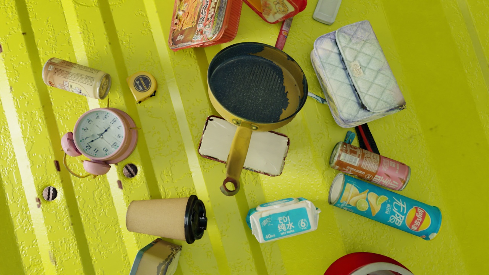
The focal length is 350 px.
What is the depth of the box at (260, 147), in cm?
68.2
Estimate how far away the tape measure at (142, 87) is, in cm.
72.2
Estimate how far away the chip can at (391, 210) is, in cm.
70.2
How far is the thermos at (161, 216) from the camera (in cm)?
67.9
